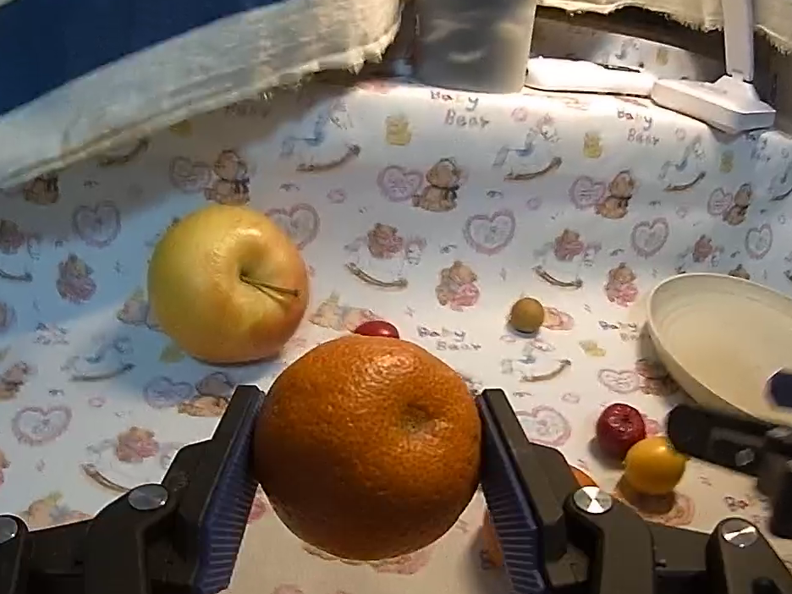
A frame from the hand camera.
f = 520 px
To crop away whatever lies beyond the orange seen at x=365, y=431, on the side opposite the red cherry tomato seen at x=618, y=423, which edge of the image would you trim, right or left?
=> left
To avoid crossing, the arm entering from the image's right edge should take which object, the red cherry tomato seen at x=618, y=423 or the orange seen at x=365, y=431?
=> the red cherry tomato
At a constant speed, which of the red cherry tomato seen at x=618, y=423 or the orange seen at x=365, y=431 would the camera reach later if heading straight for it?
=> the red cherry tomato
